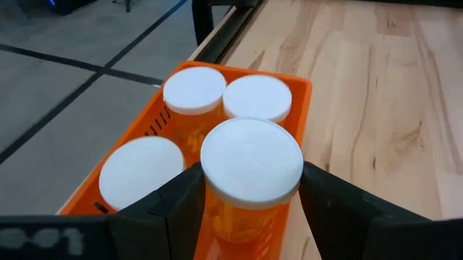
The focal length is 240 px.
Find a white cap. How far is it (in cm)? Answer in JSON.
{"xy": [251, 154], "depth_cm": 10.1}
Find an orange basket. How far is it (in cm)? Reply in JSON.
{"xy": [85, 203], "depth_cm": 13.0}
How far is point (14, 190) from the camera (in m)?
1.126
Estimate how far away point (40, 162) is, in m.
1.221
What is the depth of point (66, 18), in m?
2.324
